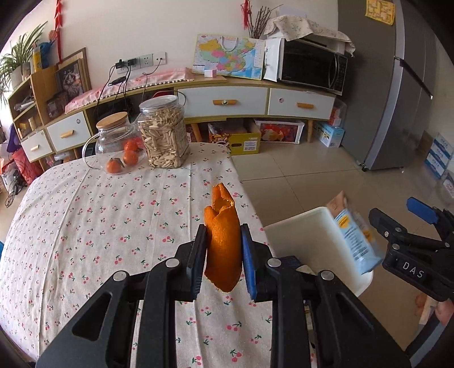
> position of the orange peel wrt camera, x forward, y left, z up, units cm?
10.0, 0.1, -3.2
